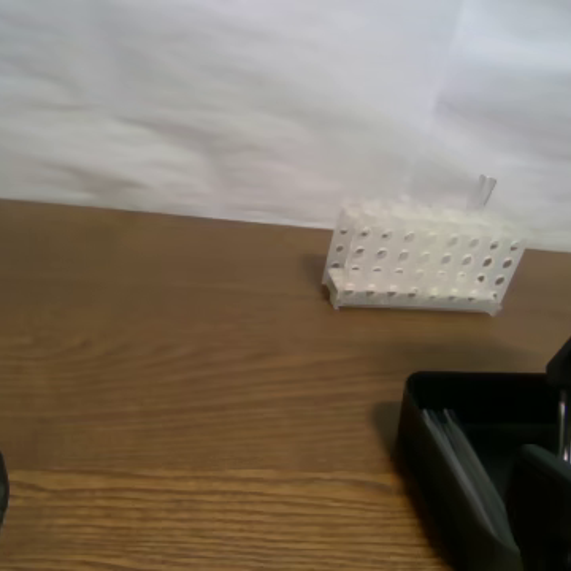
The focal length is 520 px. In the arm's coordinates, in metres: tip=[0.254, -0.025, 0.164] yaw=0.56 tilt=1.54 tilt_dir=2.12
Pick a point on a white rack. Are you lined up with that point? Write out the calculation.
White rack: pixel (422, 262)
Going straight down, the gripper lands: below the picture
Offset right in the picture ≈ 0.157 m
Offset up in the picture ≈ 0.383 m
Picture right, in the arm's axes = (cos(yaw), sin(yaw)) = (cos(0.56), sin(0.56)) = (0.847, 0.531)
Picture up, in the arm's axes = (-sin(yaw), cos(yaw)) = (-0.531, 0.847)
Move = offset right × picture right + offset up × picture up = 0.157 × (0.847, 0.531) + 0.383 × (-0.531, 0.847) = (-0.070, 0.408) m
New position = tip + move = (0.254, -0.025) + (-0.070, 0.408) = (0.184, 0.383) m
Length of the move = √((-0.070)² + 0.408²) = 0.414 m
Lined up (within 0.02 m)? 0.414 ≥ 0.02, so no
